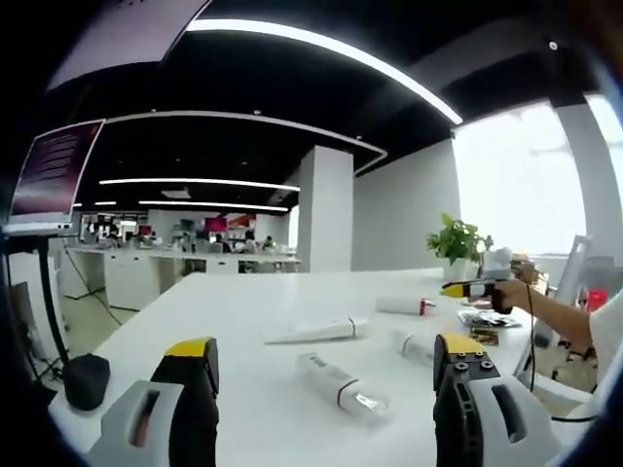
1. For this photo, is the tapered white tube located at 316,331 or the surface at 257,146 closer to the camera? Format: JSON
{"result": "tapered white tube located at 316,331"}
2. What's the as-the-crow-flies distance from the tapered white tube located at 316,331 to the white bottle located at 341,388? I need it in m. Format: JSON
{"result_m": 0.18}
3. is the white bottle located at 341,388 nearer to camera compared to the table located at 234,311
Format: JSON
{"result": true}
4. Give me the range from the camera to the surface at 446,134. I need it in m. Format: JSON
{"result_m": 2.13}
5. Taking 0.19m as the threshold, is the surface at 201,353 beyond it from the camera? Format: JSON
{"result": false}
6. How much larger is the depth of the surface at 349,235 than that of the surface at 433,94? I need it in m. Format: JSON
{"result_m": 1.91}
